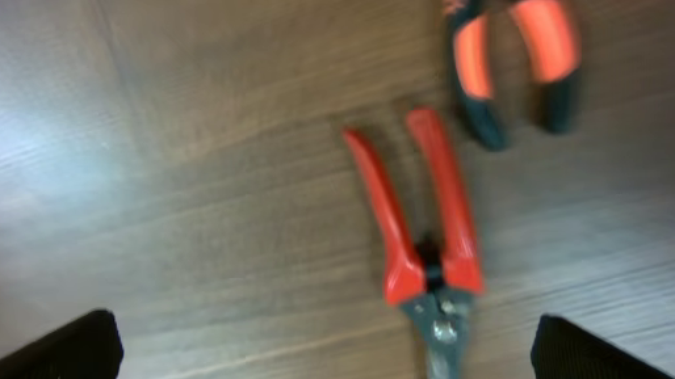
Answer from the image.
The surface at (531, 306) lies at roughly 23 cm from the camera.
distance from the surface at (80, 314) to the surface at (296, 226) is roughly 14 cm
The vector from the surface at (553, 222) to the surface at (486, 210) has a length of 3 cm.
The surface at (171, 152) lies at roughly 22 cm from the camera.
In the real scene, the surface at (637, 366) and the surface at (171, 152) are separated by 21 cm, point to point.
